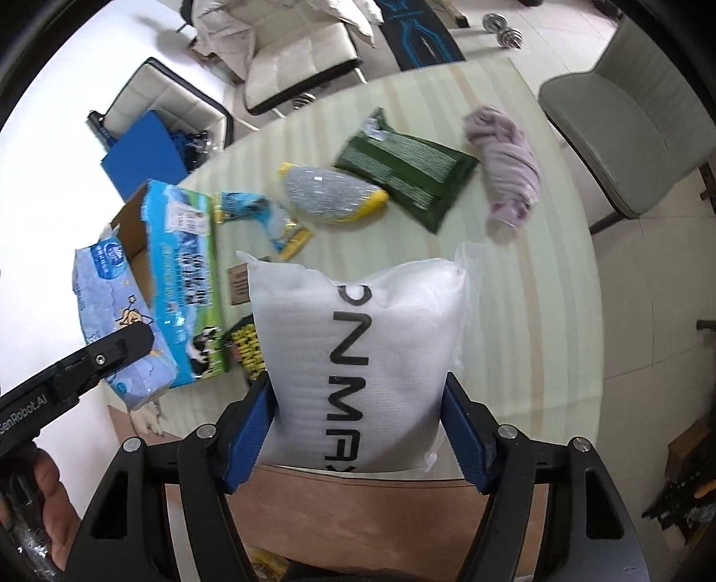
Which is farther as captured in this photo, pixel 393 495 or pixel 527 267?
pixel 393 495

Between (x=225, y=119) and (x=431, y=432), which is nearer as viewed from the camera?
(x=431, y=432)

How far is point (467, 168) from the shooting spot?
229 mm

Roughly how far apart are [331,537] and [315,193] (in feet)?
1.528

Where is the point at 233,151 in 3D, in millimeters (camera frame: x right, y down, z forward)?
(-185, -229, 343)

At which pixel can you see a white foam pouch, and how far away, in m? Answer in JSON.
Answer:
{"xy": [358, 358], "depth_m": 0.104}

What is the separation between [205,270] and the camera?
336 millimetres

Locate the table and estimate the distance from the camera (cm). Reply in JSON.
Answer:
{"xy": [537, 278], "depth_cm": 21.5}

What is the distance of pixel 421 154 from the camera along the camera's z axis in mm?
239

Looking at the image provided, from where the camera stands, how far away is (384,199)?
0.854 feet

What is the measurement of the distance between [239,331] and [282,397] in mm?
233

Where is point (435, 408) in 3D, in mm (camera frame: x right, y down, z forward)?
(36, 47, 114)

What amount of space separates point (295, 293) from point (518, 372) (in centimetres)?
22.3

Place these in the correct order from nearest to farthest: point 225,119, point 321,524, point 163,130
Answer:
point 321,524
point 163,130
point 225,119

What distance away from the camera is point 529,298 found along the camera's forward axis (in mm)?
218

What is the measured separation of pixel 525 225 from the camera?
8.55 inches

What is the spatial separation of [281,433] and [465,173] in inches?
10.21

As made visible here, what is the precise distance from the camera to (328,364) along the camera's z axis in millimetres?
104

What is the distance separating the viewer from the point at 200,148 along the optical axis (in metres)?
0.789
